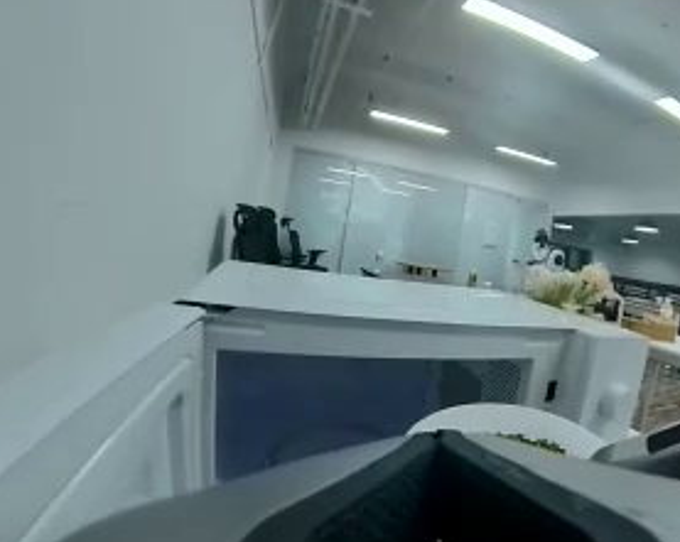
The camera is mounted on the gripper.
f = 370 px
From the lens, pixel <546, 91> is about one hundred sixty-two inches away.
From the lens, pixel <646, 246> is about one hundred seventy-four inches away.
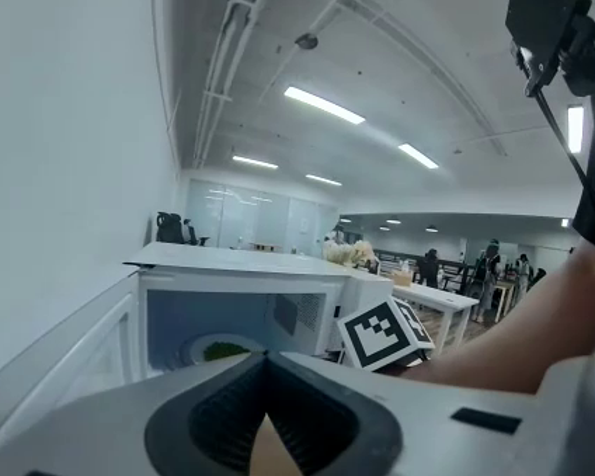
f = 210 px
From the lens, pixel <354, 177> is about two hundred thirty-one inches away.
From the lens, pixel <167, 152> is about eighty-eight inches away.
